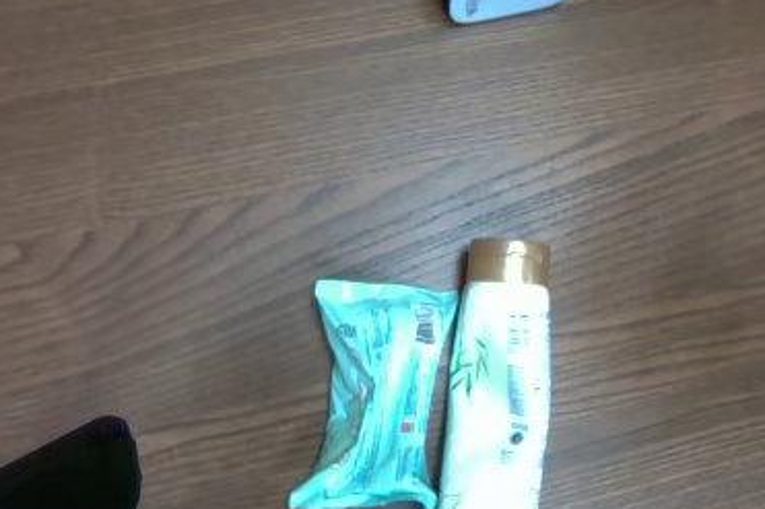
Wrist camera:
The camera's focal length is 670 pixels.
* **the green packet near (384, 320) lateral position vs fingertips:** 0.053 m to the left
* **the white tube near (500, 353) lateral side:** Right
* **fingertips to the white tube near (500, 353) along approach axis:** 0.229 m
